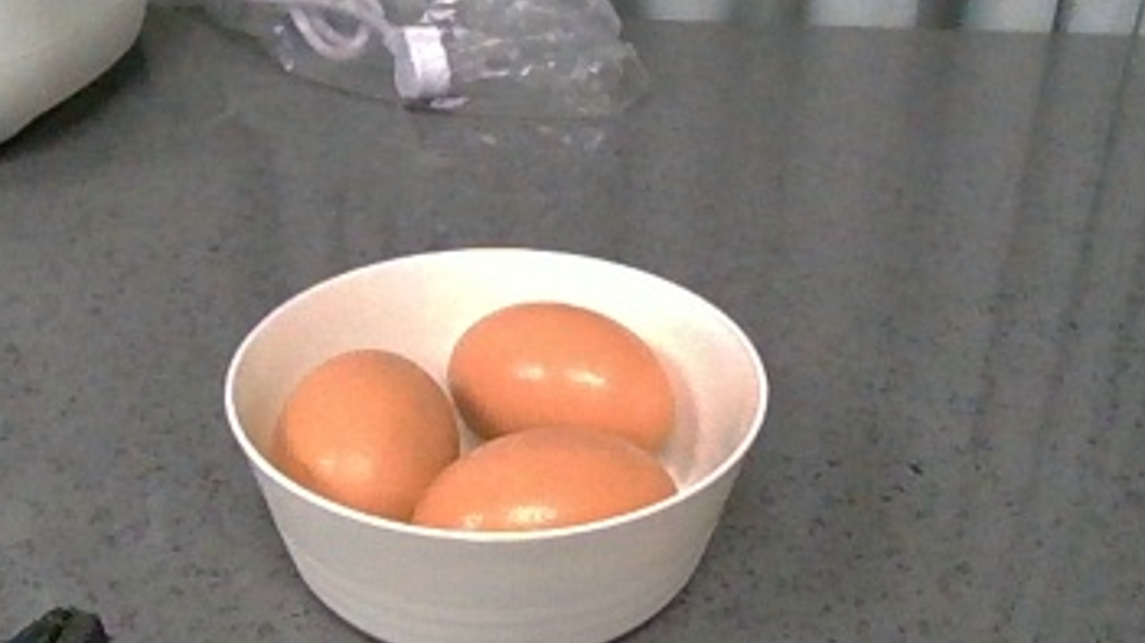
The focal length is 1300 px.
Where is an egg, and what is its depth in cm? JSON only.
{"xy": [539, 478], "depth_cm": 26.1}
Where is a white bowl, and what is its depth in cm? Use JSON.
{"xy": [435, 592], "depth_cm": 25.3}
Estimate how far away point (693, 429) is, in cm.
31.0
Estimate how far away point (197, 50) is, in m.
0.63
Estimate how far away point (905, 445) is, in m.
0.35
